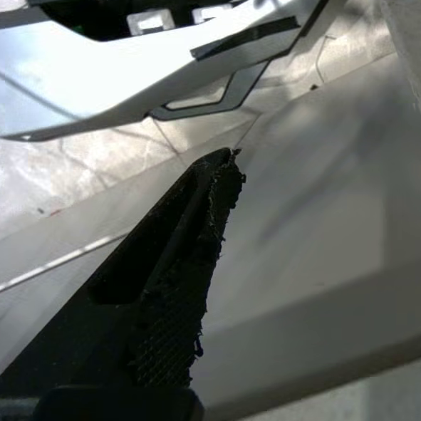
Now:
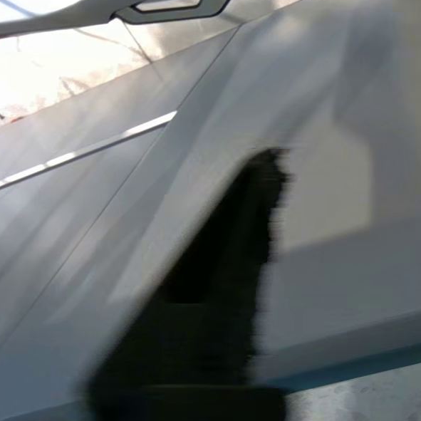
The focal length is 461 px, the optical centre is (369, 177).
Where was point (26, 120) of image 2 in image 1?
[63, 212]
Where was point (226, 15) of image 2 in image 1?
[245, 108]
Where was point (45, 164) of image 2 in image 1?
[82, 249]
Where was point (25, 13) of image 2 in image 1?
[71, 118]
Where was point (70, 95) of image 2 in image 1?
[104, 187]
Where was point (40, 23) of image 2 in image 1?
[84, 125]
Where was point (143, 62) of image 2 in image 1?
[171, 154]
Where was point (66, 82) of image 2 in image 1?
[101, 176]
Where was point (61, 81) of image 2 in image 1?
[97, 176]
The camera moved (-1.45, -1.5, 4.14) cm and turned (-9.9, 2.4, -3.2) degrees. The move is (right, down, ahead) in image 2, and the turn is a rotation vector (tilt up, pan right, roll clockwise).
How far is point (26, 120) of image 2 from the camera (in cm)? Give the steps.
Match in image 1: (63, 212)
Lens distortion: too large to triangulate
Depth by eye ≈ 89.4 cm
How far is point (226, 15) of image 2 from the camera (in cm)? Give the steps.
Match in image 1: (245, 108)
Lens distortion: small
With the camera's turn undone = (245, 108) rotated by (9.9, -2.4, 3.2) degrees = (225, 14)
Parallax in x = 225 - 226 = -1 px, too small to triangulate
Depth by eye ≈ 81.6 cm
